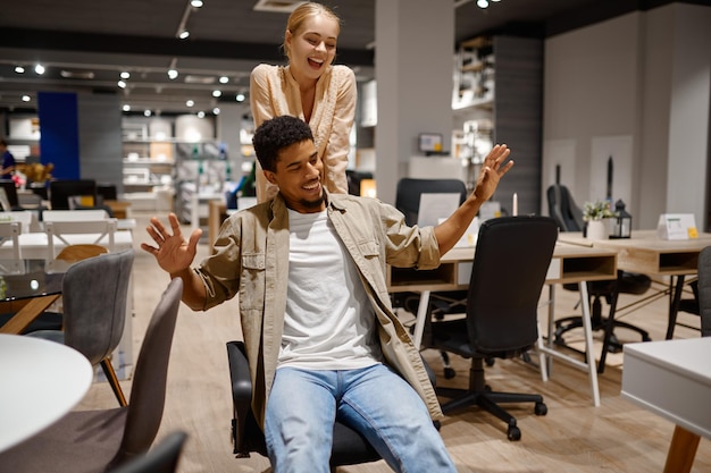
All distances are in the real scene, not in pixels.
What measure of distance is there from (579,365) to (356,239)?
2.15 meters

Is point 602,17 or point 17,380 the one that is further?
point 602,17

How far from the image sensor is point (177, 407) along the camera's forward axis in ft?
11.6

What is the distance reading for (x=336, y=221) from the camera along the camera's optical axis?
7.06ft

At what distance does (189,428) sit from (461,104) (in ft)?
27.0

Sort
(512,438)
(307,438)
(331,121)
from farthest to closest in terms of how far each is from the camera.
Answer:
(512,438) > (331,121) > (307,438)

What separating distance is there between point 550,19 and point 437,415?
28.5 feet

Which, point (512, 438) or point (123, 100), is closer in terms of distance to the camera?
point (512, 438)

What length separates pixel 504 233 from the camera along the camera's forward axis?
297 centimetres

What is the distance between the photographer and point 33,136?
21.4 metres

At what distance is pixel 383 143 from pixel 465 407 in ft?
14.5

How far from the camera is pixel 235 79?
1413cm

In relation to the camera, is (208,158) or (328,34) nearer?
(328,34)

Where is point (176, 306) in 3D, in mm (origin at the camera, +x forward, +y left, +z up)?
(1606, 435, -171)

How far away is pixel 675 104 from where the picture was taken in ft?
24.6

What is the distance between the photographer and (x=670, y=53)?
745 cm

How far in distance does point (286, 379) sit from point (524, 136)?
834cm

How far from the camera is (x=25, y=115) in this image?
21.4 metres

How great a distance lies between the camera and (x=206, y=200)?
12141mm

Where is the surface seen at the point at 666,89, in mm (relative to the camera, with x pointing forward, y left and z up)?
(7535, -3544, 1685)

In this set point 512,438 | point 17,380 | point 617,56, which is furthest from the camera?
point 617,56

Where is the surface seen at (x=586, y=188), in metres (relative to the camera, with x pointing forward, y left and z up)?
(8.75, -3.06, 0.63)

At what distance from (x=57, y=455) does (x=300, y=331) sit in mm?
747
